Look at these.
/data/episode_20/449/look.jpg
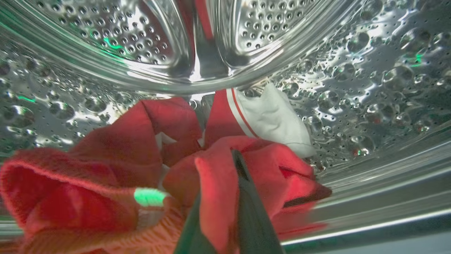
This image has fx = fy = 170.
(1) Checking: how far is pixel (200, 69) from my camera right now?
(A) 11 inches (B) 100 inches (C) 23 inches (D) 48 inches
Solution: A
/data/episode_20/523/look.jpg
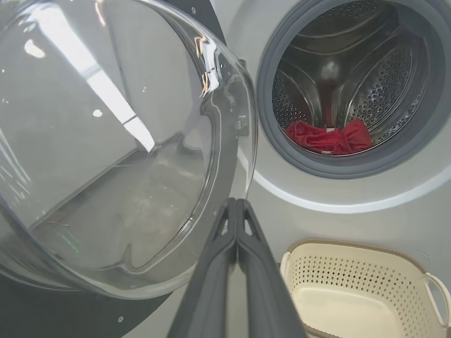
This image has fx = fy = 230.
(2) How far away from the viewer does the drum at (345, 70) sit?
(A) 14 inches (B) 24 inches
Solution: B
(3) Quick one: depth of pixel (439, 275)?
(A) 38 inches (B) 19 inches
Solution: B
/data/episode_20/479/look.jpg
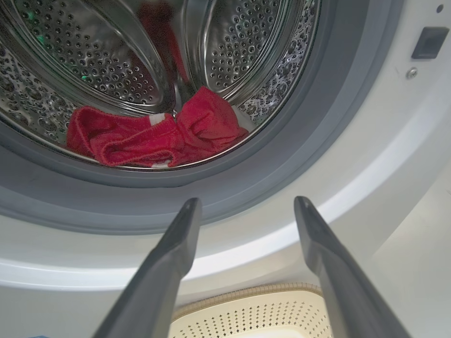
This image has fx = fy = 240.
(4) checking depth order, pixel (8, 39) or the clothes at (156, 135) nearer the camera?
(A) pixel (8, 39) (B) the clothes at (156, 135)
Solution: B
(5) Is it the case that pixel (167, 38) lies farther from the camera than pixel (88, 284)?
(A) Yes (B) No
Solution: A
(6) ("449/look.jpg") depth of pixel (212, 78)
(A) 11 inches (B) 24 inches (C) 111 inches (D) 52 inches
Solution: A
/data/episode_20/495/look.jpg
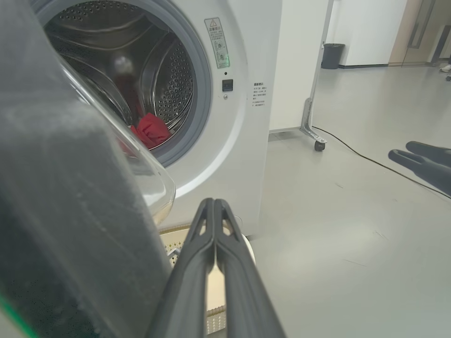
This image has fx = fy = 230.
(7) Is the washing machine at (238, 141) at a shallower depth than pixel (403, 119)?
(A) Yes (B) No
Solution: A
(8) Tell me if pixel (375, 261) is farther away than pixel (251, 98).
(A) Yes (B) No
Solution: A
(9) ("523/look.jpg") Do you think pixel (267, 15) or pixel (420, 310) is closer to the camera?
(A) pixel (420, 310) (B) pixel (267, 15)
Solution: B
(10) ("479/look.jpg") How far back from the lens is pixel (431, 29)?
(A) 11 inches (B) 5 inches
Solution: B
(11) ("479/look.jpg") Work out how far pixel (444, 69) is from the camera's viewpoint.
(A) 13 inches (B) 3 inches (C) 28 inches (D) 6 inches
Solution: D
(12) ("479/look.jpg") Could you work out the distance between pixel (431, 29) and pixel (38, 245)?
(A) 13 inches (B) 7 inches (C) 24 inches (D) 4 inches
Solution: A
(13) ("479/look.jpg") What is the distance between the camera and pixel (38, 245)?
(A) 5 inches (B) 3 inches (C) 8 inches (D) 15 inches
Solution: C
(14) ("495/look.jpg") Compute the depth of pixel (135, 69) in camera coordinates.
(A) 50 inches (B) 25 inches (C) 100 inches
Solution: B
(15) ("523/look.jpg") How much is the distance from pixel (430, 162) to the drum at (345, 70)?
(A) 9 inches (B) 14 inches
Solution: B
